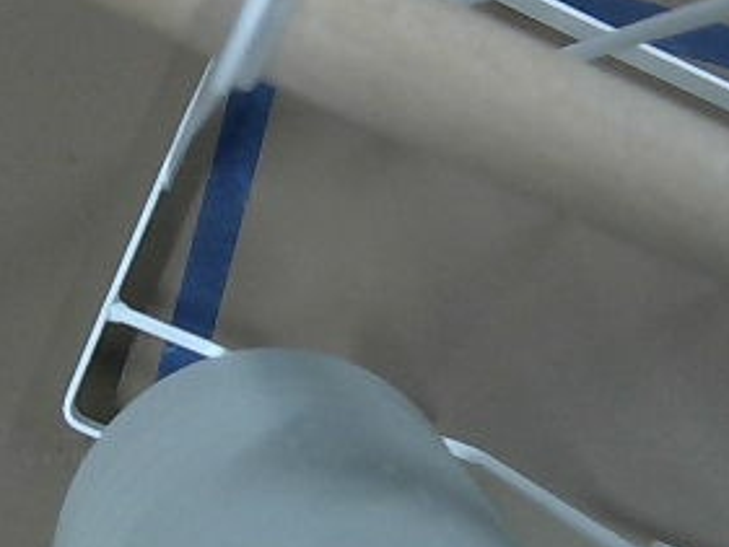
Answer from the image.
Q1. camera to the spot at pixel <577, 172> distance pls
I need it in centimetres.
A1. about 10.9 centimetres

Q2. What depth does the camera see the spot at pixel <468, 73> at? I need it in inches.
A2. about 4.2 inches

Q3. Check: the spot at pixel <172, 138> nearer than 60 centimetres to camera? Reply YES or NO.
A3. YES

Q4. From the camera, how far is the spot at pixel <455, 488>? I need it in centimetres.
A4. about 15.6 centimetres

